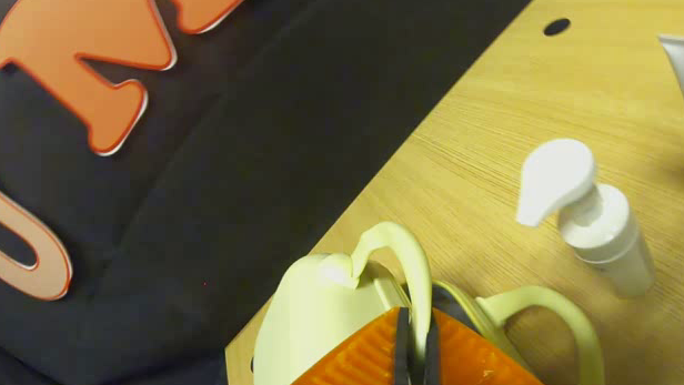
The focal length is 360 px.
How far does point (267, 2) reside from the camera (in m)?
0.399

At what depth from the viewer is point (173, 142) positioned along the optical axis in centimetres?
49.5

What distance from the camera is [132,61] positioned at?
39.5 centimetres

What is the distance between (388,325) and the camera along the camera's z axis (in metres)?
0.123

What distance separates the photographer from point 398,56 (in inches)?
19.20

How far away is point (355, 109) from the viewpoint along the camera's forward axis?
0.527 metres

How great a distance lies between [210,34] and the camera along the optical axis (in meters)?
0.413

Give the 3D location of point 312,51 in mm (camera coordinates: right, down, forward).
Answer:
(-48, -219, 458)

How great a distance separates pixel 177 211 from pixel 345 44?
1.285 ft

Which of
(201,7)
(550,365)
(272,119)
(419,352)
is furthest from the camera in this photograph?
(272,119)

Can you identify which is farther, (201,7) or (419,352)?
(201,7)

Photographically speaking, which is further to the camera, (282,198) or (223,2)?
(282,198)

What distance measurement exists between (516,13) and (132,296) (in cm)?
89.8

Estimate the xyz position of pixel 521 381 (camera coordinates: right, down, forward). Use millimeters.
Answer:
(47, 62, 78)

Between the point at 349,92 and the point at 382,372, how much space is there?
0.476 m

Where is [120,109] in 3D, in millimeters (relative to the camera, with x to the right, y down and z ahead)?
(-328, -125, 430)

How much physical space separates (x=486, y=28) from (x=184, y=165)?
547 mm

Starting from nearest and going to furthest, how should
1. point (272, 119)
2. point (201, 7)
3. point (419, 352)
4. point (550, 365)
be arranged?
1. point (419, 352)
2. point (550, 365)
3. point (201, 7)
4. point (272, 119)

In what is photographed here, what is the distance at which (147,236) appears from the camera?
0.536 metres

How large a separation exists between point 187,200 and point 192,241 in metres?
0.080

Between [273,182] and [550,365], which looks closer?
[550,365]

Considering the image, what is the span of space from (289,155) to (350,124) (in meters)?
0.110

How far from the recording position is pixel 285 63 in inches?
18.24
